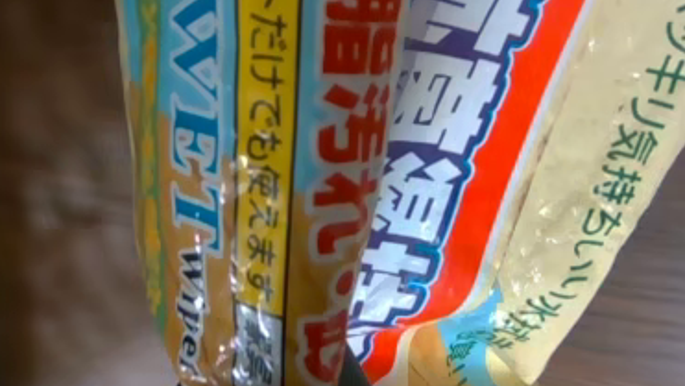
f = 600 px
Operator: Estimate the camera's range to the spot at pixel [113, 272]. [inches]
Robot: ~9.6 inches
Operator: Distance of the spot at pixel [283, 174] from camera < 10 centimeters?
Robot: yes
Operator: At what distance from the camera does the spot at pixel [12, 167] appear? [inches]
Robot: ~9.3 inches
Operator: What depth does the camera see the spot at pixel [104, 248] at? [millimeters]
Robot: ~239 millimeters
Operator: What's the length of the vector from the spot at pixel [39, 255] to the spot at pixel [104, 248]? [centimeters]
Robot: ~3.8 centimeters
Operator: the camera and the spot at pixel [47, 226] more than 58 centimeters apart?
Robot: no
